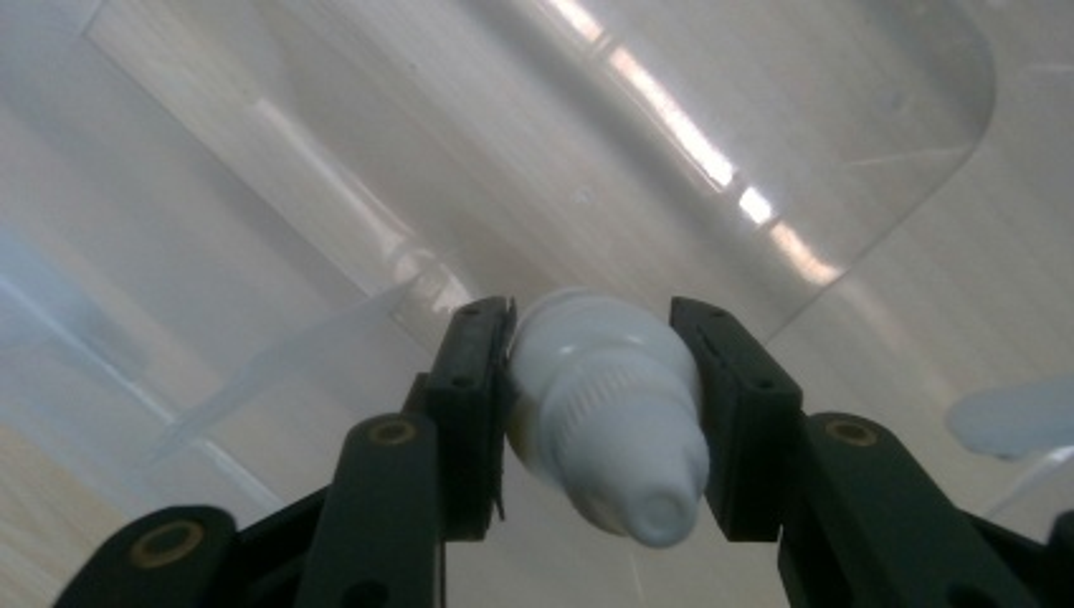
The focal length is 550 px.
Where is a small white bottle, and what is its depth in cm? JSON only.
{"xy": [609, 406], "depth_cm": 7.1}
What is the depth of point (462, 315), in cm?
10.6
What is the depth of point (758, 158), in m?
0.163
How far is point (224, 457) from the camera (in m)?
0.193
